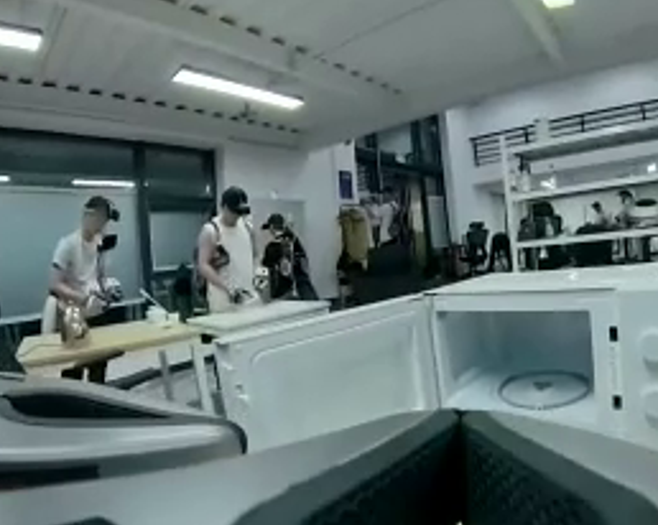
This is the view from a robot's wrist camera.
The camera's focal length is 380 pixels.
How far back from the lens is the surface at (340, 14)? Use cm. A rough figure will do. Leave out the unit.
263

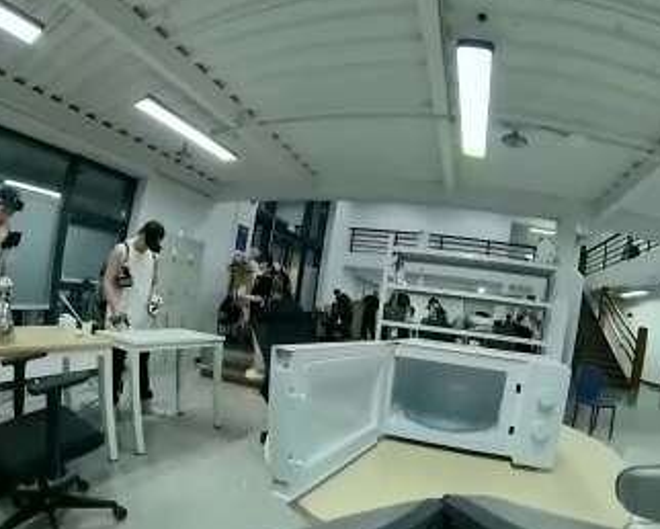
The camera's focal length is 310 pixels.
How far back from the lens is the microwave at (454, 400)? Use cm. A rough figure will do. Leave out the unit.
83

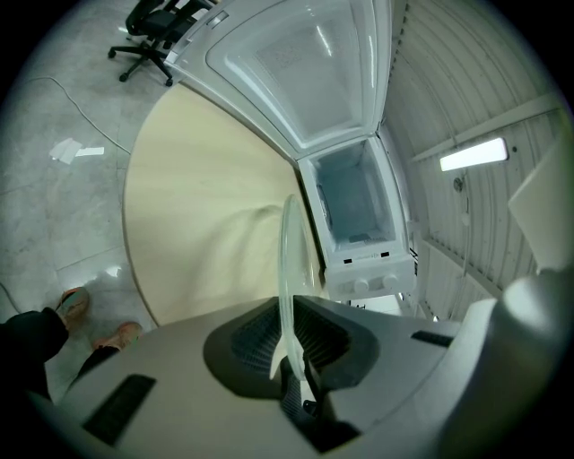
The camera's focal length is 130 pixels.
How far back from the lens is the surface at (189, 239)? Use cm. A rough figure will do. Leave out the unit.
10

